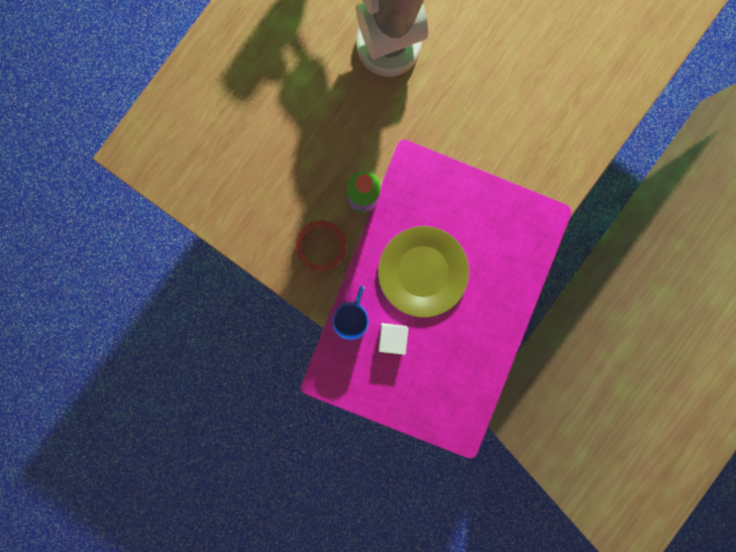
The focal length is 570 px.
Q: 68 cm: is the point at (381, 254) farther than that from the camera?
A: Yes
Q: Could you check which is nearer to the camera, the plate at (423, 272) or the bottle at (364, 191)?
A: bottle
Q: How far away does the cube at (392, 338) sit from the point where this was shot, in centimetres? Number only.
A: 111.0
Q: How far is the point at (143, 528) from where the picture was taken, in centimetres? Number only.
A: 198.4
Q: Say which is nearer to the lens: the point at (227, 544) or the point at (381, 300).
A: point at (381, 300)
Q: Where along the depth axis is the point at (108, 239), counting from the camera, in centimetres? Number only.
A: 198.7
